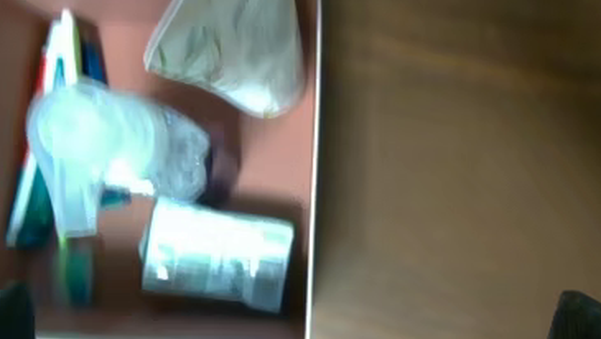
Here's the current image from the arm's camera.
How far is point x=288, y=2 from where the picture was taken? 22.4 centimeters
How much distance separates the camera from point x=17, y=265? 33.9 centimeters
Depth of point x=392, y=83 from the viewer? 35.5 centimeters
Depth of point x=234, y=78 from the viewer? 21.0 centimeters
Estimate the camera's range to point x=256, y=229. 32.2 centimeters
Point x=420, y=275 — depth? 34.9 centimeters
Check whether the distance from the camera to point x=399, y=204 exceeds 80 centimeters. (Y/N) N
